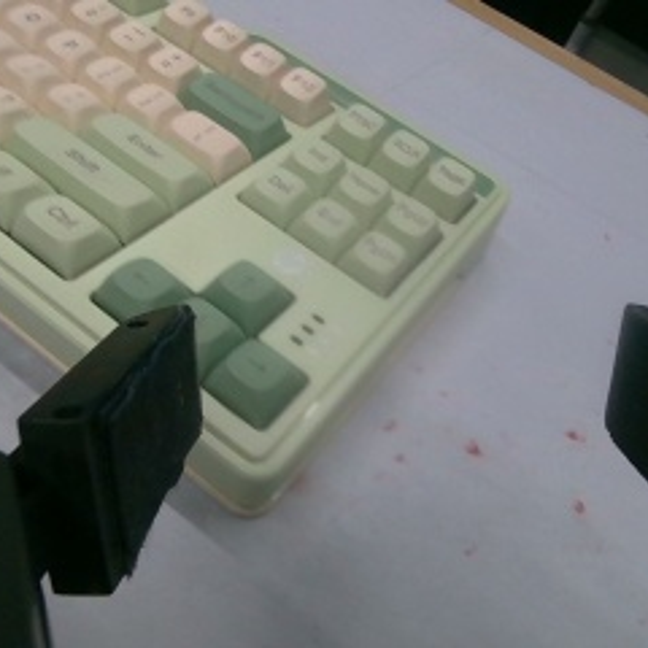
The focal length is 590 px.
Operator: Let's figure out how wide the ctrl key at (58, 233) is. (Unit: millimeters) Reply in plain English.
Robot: Approximately 22 millimeters.
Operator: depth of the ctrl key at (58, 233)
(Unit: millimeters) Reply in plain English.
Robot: About 151 millimeters from the camera.
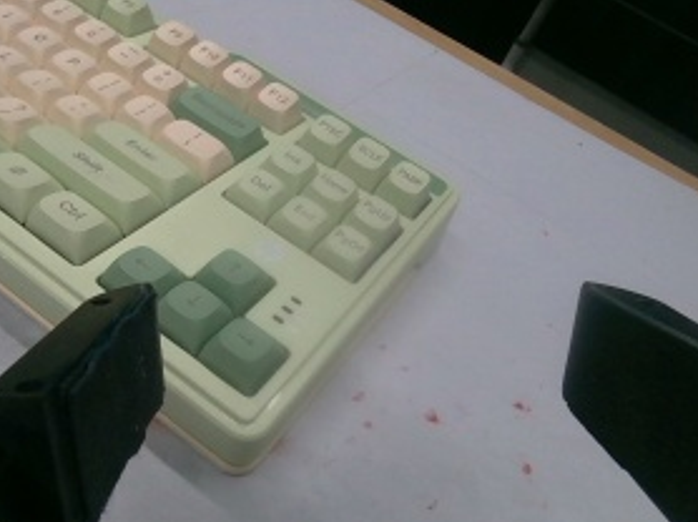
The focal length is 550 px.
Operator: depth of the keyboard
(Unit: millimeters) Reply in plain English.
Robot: About 188 millimeters from the camera.
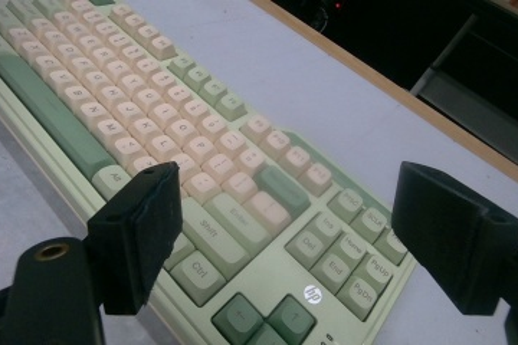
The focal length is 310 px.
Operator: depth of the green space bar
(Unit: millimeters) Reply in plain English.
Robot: About 180 millimeters from the camera.
